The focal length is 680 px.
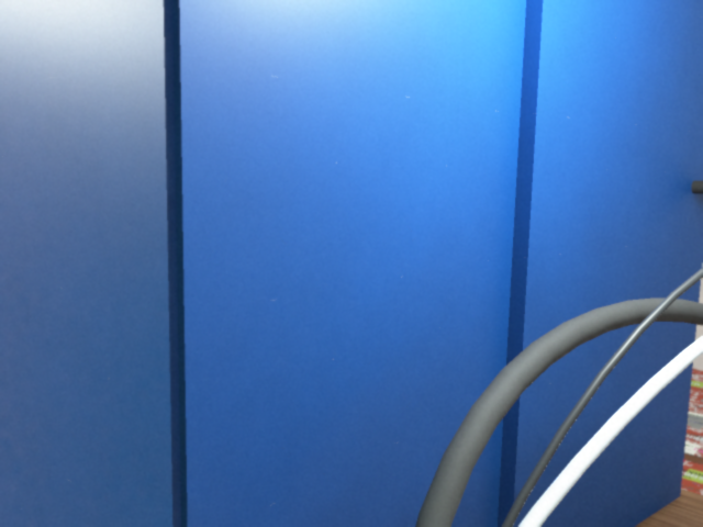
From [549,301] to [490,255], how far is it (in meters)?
0.061

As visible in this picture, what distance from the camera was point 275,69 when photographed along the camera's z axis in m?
0.242

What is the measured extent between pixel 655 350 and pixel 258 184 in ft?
1.272

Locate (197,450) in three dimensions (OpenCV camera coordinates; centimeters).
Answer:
(-5.3, 6.5, 23.4)

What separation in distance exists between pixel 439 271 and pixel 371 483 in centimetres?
10.7

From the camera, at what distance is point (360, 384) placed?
0.300 metres

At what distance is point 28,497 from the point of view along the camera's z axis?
31.0 centimetres

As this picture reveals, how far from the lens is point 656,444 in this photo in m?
0.533

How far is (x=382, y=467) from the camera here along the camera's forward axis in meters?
0.320

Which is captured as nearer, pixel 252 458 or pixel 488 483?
pixel 252 458

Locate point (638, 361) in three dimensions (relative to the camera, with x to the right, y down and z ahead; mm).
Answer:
(210, 72, 496)

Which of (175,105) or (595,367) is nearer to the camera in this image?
(175,105)

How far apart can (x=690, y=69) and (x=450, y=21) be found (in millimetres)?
263

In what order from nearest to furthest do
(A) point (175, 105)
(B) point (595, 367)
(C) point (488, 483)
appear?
(A) point (175, 105) < (C) point (488, 483) < (B) point (595, 367)

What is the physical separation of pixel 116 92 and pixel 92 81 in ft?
0.054

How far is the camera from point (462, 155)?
0.344m

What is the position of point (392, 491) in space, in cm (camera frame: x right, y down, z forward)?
(2.0, 11.1, 32.8)

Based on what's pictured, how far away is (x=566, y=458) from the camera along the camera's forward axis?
445 millimetres

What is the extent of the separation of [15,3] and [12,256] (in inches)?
4.13

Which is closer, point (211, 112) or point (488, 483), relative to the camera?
point (211, 112)

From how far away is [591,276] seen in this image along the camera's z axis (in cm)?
43.8

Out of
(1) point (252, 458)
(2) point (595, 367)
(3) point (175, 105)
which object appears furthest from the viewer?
(2) point (595, 367)

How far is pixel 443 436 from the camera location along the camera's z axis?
14.14 inches
